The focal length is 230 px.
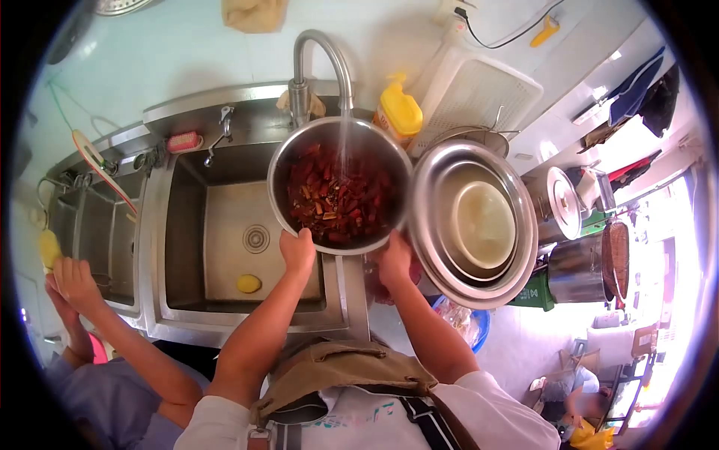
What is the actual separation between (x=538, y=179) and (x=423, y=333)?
130.5 cm

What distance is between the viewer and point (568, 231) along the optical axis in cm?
96.9

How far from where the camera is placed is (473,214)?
650 mm

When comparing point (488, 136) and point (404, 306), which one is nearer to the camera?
point (404, 306)

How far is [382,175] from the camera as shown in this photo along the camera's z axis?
0.60 meters

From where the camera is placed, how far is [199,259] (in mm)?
715

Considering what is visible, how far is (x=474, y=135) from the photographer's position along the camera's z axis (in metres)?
0.64

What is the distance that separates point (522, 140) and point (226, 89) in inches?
68.01

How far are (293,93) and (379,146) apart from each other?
257mm

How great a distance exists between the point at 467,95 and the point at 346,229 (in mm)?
601

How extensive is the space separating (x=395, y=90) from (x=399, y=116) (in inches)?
3.20

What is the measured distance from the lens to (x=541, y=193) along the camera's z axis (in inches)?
41.14

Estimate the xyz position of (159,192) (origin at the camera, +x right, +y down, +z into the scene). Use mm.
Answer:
(-628, -84, 510)

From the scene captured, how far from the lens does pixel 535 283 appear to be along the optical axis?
4.193 feet

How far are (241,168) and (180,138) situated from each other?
1.531 ft

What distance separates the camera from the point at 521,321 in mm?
1580

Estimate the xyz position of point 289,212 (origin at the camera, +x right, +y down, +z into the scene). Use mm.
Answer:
(-166, -15, 527)

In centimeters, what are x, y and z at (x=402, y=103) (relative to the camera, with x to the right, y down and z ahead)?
(10.1, -28.1, 50.5)

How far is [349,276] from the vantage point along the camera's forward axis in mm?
597
